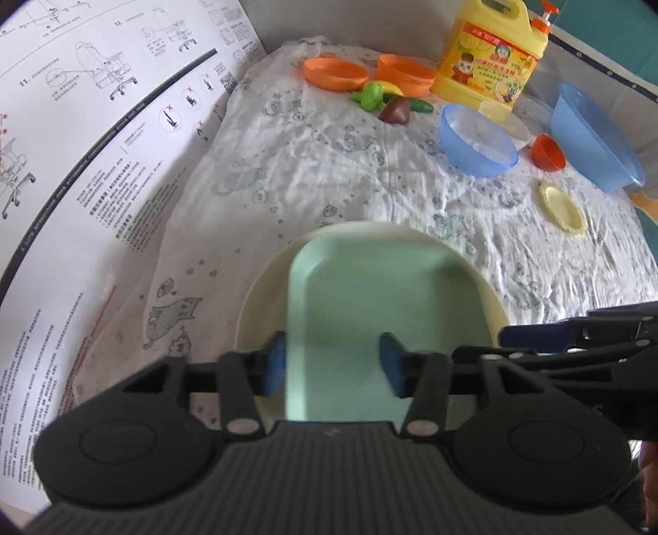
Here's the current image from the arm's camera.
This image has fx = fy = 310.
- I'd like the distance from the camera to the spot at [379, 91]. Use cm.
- It's roughly 33.3 cm from the lens.
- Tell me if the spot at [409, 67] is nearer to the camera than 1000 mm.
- Yes
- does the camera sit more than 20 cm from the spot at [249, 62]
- Yes
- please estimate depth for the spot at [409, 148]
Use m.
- That's 0.318 m.
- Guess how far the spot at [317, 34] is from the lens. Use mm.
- Maybe 482 mm.
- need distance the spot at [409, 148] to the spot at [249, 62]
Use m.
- Somewhere around 0.350 m.
